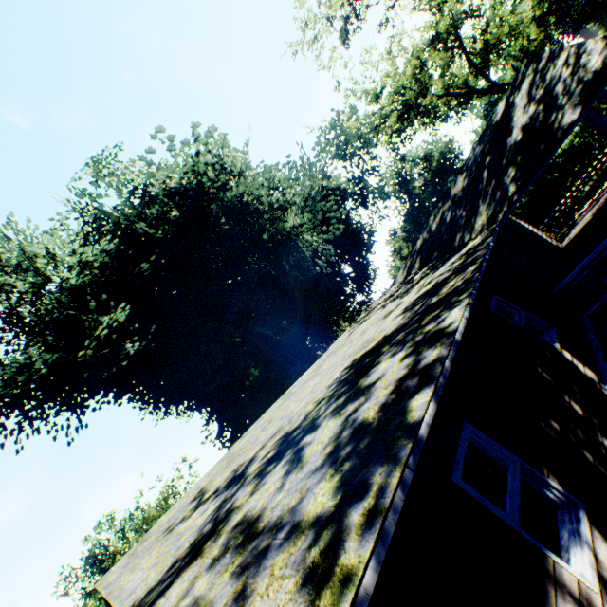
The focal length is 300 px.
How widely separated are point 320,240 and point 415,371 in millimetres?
14364

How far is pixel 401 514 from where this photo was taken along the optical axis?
3070mm

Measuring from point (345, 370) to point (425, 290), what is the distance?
301 cm

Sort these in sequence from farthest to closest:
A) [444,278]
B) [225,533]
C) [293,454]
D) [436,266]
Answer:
[436,266], [444,278], [293,454], [225,533]

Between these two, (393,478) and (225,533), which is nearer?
(393,478)

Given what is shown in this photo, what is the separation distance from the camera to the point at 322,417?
14.1 ft

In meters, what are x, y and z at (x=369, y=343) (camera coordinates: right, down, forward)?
(1.45, 0.89, 6.66)

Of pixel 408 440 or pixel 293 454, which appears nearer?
pixel 408 440

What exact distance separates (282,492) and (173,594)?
1313mm

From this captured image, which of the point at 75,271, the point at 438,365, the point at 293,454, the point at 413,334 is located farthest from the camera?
the point at 75,271

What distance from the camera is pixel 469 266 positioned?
613 cm

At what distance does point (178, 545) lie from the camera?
4.00m

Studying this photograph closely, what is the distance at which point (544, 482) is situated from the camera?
12.9 ft

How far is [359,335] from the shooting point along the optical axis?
898 centimetres

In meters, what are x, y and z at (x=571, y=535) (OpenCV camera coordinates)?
(3.23, 2.80, 3.66)

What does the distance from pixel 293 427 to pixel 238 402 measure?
19.8 m

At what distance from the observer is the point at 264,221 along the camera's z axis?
17156 millimetres

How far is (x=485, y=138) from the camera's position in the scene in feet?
38.5

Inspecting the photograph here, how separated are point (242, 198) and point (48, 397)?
11.8 m

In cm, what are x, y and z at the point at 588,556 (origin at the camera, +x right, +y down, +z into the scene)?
(311, 276, 332)

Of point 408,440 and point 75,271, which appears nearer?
point 408,440

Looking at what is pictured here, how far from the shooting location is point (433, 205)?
7438 centimetres

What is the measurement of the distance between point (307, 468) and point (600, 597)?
3199 mm
